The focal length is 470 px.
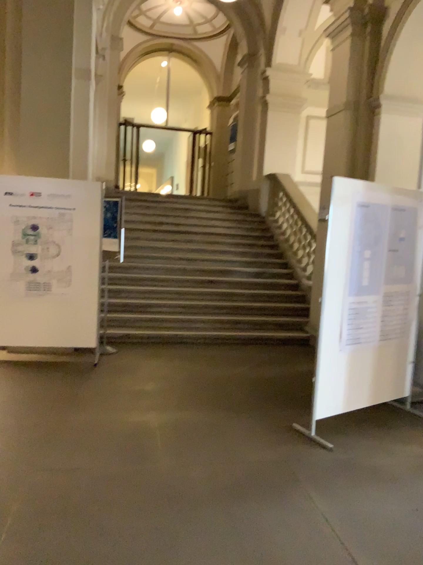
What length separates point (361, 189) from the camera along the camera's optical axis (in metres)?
3.56

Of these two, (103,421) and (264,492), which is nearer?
(264,492)

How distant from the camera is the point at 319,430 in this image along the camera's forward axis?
11.9 ft

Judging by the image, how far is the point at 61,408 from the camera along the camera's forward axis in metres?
3.80

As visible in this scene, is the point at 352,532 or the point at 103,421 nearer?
the point at 352,532

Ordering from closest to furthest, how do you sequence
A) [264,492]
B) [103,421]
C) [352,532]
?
[352,532]
[264,492]
[103,421]

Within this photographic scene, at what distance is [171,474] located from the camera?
2.88 meters

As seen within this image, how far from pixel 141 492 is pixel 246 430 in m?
1.12

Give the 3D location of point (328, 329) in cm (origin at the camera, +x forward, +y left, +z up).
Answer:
(350, -86, -35)

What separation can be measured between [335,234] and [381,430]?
1.61 metres

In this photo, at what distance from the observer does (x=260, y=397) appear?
4.31 meters

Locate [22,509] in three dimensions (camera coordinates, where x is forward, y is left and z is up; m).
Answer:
(2.46, 0.99, -1.19)

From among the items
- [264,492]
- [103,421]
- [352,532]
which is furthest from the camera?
[103,421]

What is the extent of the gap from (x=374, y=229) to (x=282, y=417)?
5.50 ft

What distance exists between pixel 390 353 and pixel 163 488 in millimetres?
2274

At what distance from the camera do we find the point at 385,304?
12.7 feet

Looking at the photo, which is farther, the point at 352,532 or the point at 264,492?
the point at 264,492

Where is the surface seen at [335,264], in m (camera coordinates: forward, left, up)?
(3.47, -0.90, 0.12)

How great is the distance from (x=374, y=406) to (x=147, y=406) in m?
2.00

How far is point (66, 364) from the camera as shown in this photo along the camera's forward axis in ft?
16.3

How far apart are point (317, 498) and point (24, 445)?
6.26 ft

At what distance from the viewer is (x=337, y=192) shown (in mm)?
3553

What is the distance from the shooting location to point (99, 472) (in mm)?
2857
